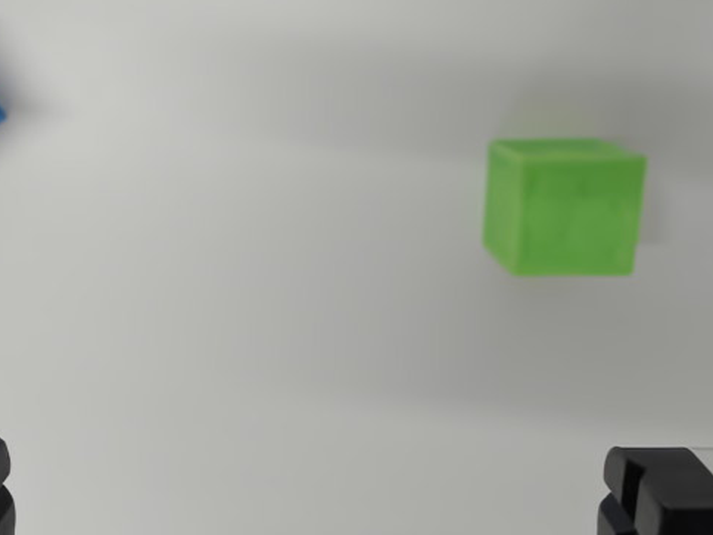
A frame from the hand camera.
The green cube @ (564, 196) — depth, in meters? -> About 0.326 m
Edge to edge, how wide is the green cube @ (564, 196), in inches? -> About 2.7 in
